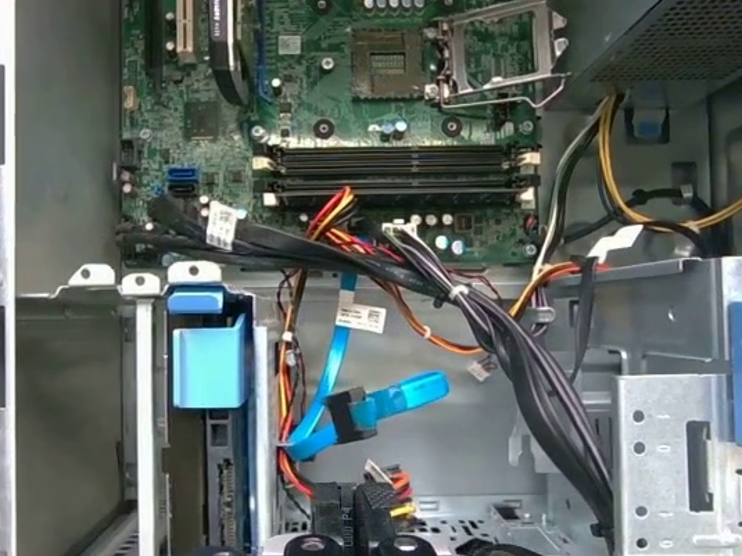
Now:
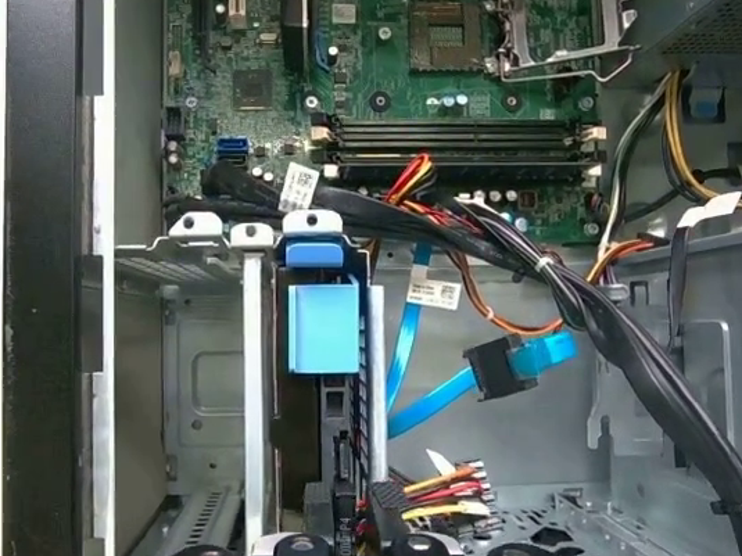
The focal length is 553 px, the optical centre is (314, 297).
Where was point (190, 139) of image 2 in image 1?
[145, 168]
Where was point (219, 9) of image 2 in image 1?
[169, 45]
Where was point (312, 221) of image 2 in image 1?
[194, 271]
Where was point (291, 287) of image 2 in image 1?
[176, 331]
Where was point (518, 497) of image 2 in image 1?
[460, 506]
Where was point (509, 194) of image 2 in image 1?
[445, 218]
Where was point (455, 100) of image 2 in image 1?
[394, 127]
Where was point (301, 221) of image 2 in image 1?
[184, 271]
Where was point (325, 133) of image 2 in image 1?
[266, 163]
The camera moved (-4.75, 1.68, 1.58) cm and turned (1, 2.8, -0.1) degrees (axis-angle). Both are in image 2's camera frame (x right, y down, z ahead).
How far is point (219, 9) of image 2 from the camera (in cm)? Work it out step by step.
Match in image 1: (169, 45)
Lens distortion: small
With the camera's turn undone = (169, 45) rotated by (-1, -2.8, 0.1) degrees = (141, 53)
Parallax in x = 141 - 219 = -78 px
Pixels from centre = 141 - 314 = -173 px
Depth = (focal length · move right - pixels from centre · move ahead) / parallax = (553 · (-4.75) - (-173) · 1.58) / (-78) = (-2626.75 - (-273.34)) / (-78) = -2353.41 / (-78) = 30.2 cm
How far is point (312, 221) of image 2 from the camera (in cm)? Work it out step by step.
Match in image 1: (194, 271)
Lens distortion: small
With the camera's turn undone = (194, 271) rotated by (-1, -2.8, 0.1) degrees = (166, 280)
Parallax in x = 166 - 312 = -146 px
Pixels from centre = 166 - 314 = -148 px
Depth = (focal length · move right - pixels from centre · move ahead) / parallax = (553 · (-4.75) - (-148) · 1.58) / (-146) = (-2626.75 - (-233.84)) / (-146) = -2392.91 / (-146) = 16.4 cm
